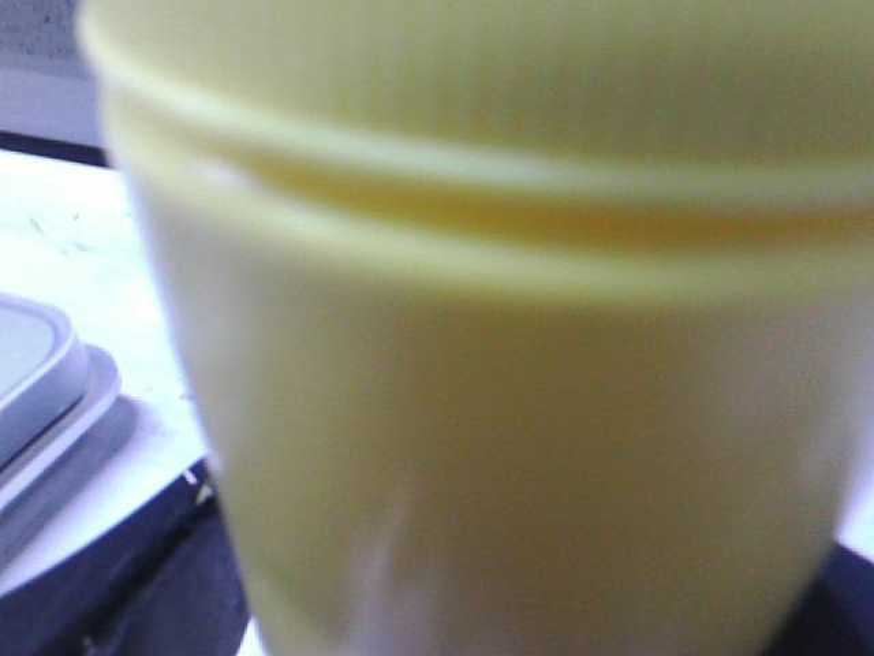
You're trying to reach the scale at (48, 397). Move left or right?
left
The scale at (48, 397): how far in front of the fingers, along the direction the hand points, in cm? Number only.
6.1
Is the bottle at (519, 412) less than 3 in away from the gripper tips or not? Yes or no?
Yes
